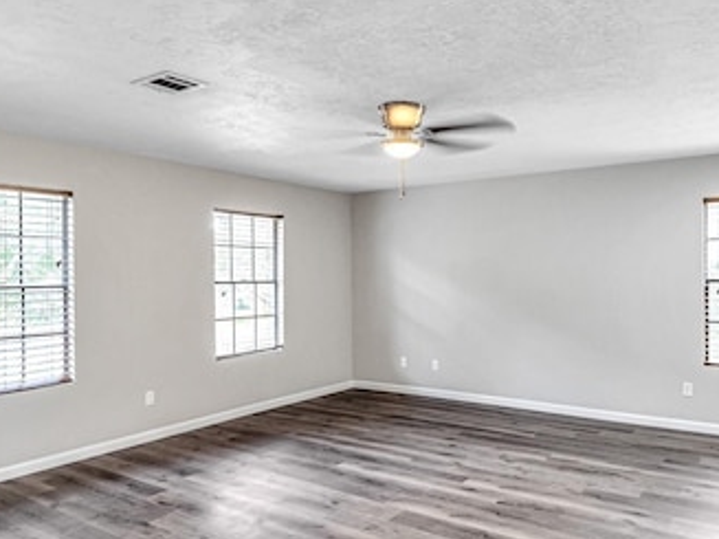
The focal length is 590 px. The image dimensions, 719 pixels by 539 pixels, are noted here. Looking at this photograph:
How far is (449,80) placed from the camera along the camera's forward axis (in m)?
3.33

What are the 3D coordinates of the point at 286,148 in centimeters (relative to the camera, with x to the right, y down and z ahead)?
(-60, -103, 513)

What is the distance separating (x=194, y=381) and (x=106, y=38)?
386 cm

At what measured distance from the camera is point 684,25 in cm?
259

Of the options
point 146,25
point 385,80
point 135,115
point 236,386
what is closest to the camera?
point 146,25

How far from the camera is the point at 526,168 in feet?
20.2

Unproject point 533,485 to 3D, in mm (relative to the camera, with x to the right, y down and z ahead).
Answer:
(1247, 1538, 4119)

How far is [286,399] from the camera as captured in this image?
7.03 metres

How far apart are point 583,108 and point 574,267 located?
8.54ft

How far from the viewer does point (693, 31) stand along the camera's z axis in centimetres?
266

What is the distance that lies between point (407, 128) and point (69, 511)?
10.8ft

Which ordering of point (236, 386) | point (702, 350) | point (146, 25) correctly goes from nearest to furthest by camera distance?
point (146, 25)
point (702, 350)
point (236, 386)

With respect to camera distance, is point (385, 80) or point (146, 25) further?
point (385, 80)

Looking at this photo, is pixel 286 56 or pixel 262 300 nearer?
pixel 286 56

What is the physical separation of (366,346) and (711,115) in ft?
16.4

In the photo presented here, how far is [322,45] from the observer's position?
2855 mm

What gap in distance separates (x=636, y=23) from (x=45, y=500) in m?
4.54

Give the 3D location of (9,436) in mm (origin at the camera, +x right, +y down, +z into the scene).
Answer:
(-2631, 1271, 4626)

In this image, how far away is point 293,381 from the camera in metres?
7.16

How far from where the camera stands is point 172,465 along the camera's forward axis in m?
4.82

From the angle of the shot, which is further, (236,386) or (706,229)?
(236,386)

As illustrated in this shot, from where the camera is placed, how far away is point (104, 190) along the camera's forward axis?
5258mm

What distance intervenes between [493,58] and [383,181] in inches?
157
